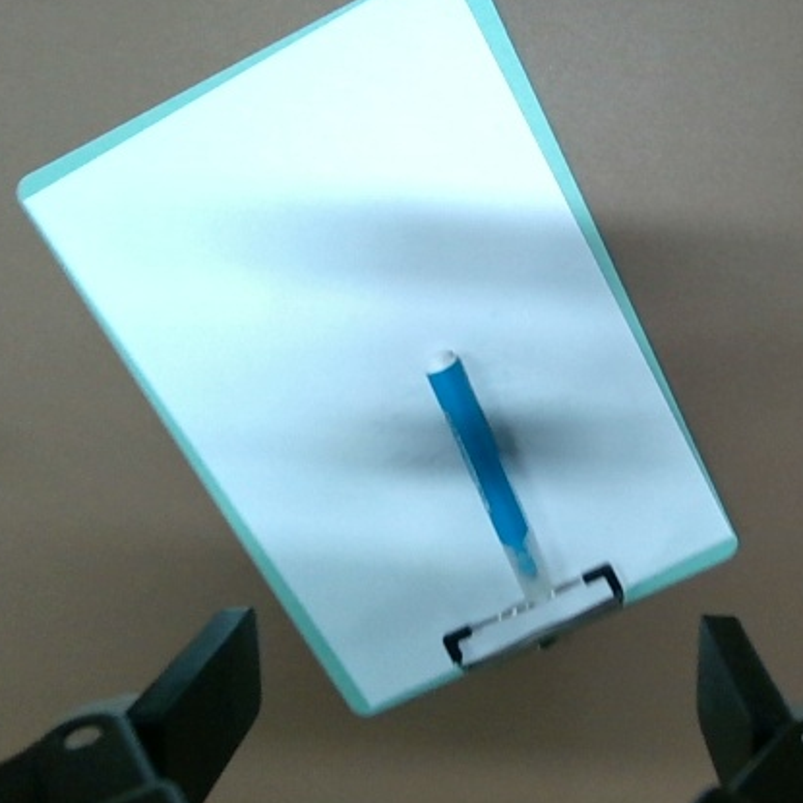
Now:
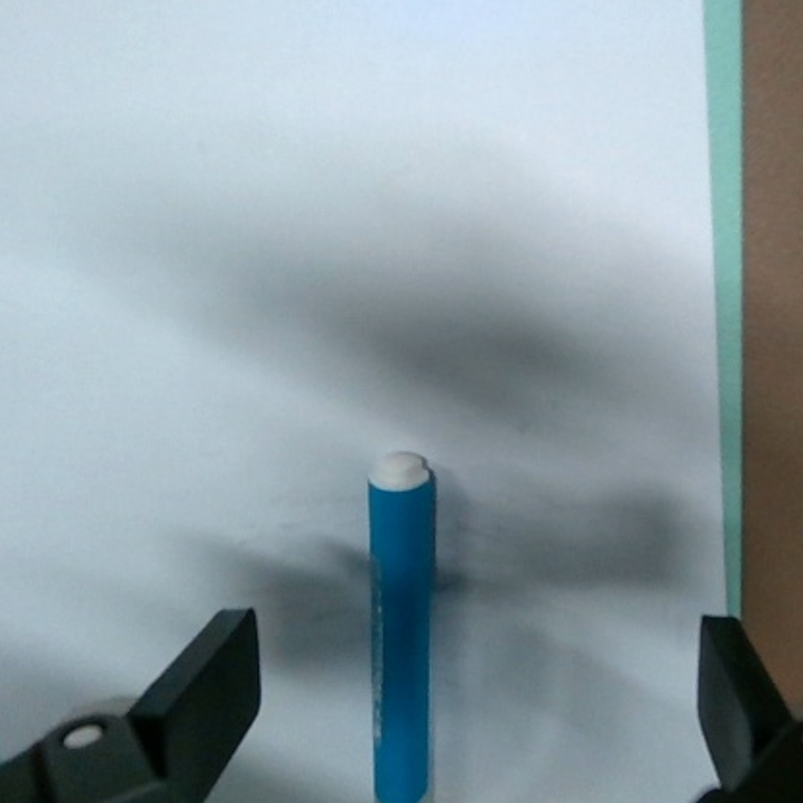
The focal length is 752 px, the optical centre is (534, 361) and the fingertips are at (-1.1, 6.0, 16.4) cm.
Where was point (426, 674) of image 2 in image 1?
[501, 467]
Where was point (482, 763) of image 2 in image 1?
[556, 512]
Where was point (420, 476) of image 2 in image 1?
[451, 360]
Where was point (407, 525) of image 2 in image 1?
[455, 389]
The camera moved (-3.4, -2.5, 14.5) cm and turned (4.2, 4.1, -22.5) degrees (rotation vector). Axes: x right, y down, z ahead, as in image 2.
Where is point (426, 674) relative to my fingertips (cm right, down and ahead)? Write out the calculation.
Match in image 1: (501, 467)
Lens distortion: small
With the camera's turn undone = (501, 467) rotated by (-4.2, -4.1, 22.5) degrees = (398, 492)
Disparity in y = 492 - 674 = -182 px
Pixels from centre = 492 - 361 = 131 px
Depth = (focal length × move down - pixels from centre × move ahead) / disparity = (752 × (-2.5) - 131 × 14.5) / (-182) = (-1880 - 1899.5) / (-182) = -3779.5 / (-182) = 20.8 cm
Right of the camera = (x - centre x) × depth / focal length = (426 - 534) × 20.8 / 752 = -3.0 cm
Down from the camera = (y - centre y) × depth / focal length = (674 - 361) × 20.8 / 752 = 8.7 cm
Offset = (right, down, depth) - fingertips = (-3.0, 8.7, 20.8) - (-1.1, 6.0, 16.4) = (-1.9, 2.7, 4.4) cm
Between the fingers? no
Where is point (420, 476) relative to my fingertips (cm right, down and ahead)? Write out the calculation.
Match in image 1: (451, 360)
Lens distortion: small
With the camera's turn undone = (451, 360) rotated by (-4.2, -4.1, 22.5) degrees = (393, 371)
Disparity in y = 371 - 476 = -105 px
Pixels from centre = 371 - 361 = 10 px
Depth = (focal length × move down - pixels from centre × move ahead) / disparity = (752 × (-2.5) - 10 × 14.5) / (-105) = (-1880 - 145) / (-105) = -2025 / (-105) = 19.3 cm
Right of the camera = (x - centre x) × depth / focal length = (420 - 534) × 19.3 / 752 = -2.9 cm
Down from the camera = (y - centre y) × depth / focal length = (476 - 361) × 19.3 / 752 = 3.0 cm
Offset = (right, down, depth) - fingertips = (-2.9, 3.0, 19.3) - (-1.1, 6.0, 16.4) = (-1.8, -3.0, 2.9) cm
Between the fingers? no
